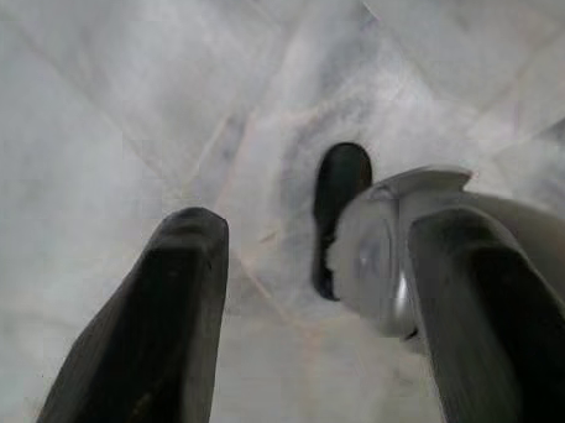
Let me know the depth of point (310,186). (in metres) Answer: about 0.609 m
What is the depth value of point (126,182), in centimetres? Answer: about 61.1 cm
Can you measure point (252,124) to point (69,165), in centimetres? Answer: about 23.1 cm
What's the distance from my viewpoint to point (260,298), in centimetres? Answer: about 62.7 cm
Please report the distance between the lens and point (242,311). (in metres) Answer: about 0.629 m
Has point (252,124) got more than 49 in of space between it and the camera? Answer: no
